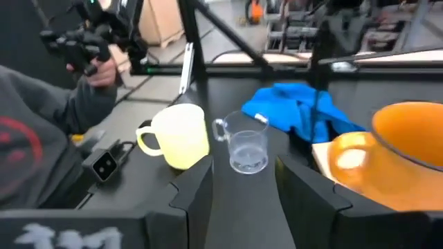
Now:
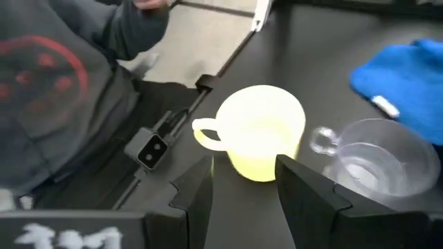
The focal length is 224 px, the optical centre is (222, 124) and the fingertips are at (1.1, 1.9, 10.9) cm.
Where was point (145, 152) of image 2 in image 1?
[98, 165]
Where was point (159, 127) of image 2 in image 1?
[110, 148]
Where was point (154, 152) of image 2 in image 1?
[106, 167]
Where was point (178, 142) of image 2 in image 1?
[124, 164]
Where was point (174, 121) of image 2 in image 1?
[122, 148]
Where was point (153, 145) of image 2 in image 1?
[105, 160]
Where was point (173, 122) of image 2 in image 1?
[121, 149]
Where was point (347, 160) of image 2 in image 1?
[240, 147]
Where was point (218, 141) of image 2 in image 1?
[155, 151]
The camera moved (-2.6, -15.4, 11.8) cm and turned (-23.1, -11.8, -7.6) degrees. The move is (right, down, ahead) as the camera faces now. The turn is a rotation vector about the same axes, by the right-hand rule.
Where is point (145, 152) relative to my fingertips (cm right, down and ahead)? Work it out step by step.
In image 1: (98, 165)
Lens distortion: small
Without the rotation = (98, 165) rotated by (23.1, 11.8, 7.6) degrees = (153, 61)
Disparity in y = 61 - 152 = -91 px
Pixels from centre = 61 - 124 = -63 px
Depth = (focal length * move down - pixels from centre * move ahead) / disparity = (224 * (-15.4) - (-63) * 11.8) / (-91) = (-3449.6 - (-743.4)) / (-91) = -2706.2 / (-91) = 29.7 cm
Right of the camera: about -10.4 cm
Down from the camera: about 3.7 cm
Offset = (right, down, depth) - fingertips = (-10.4, 3.7, 29.7) - (1.1, 1.9, 10.9) = (-11.5, 1.8, 18.8) cm
Is that point where the fingertips would close? no
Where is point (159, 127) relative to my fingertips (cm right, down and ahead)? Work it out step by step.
In image 1: (110, 148)
Lens distortion: small
Without the rotation = (110, 148) rotated by (23.1, 11.8, 7.6) degrees = (163, 45)
Disparity in y = 45 - 127 = -82 px
Pixels from centre = 45 - 124 = -79 px
Depth = (focal length * move down - pixels from centre * move ahead) / disparity = (224 * (-15.4) - (-79) * 11.8) / (-82) = (-3449.6 - (-932.2)) / (-82) = -2517.4 / (-82) = 30.7 cm
Right of the camera = (x - centre x) * depth / focal length = (159 - 222) * 30.7 / 224 = -8.6 cm
Down from the camera = (y - centre y) * depth / focal length = (127 - 124) * 30.7 / 224 = 0.4 cm
Offset = (right, down, depth) - fingertips = (-8.6, 0.4, 30.7) - (1.1, 1.9, 10.9) = (-9.7, -1.5, 19.8) cm
Is that point where the fingertips would close? no
